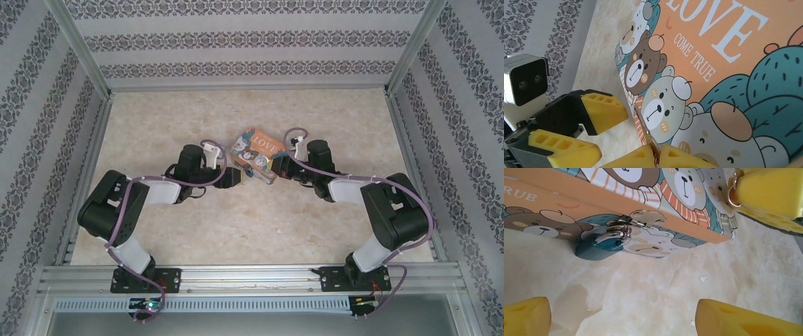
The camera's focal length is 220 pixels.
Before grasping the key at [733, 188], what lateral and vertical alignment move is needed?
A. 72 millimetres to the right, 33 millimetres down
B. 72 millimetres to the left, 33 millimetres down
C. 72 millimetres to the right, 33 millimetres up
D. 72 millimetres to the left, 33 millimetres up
C
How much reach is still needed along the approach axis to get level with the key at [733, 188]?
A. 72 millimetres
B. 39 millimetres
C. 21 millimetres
A
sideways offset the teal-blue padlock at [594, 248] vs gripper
18 millimetres to the left
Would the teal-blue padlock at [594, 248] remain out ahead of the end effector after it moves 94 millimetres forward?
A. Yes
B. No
B
